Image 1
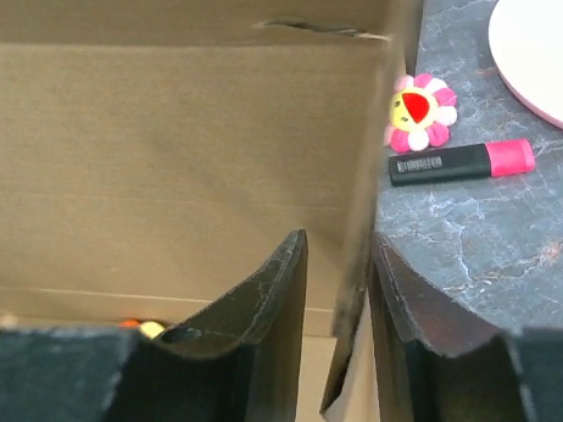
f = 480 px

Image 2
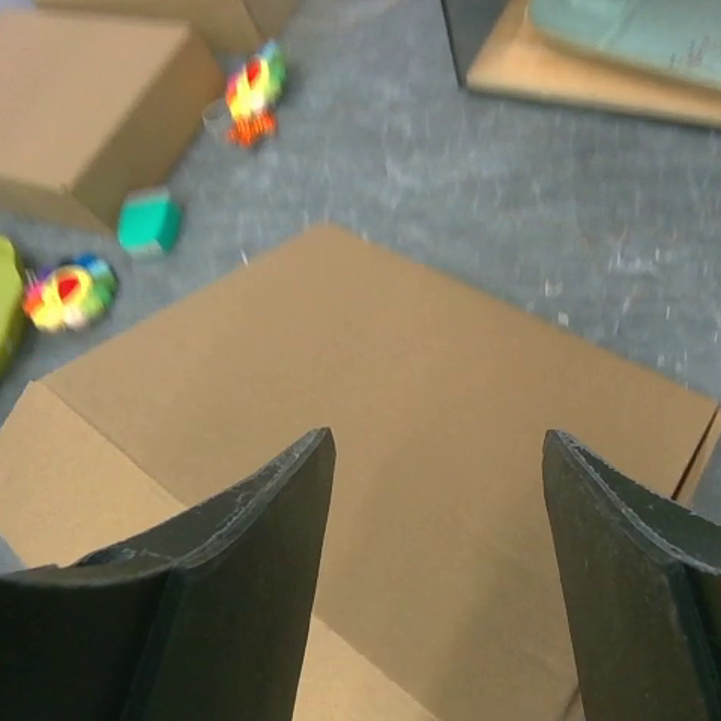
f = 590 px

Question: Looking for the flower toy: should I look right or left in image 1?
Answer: right

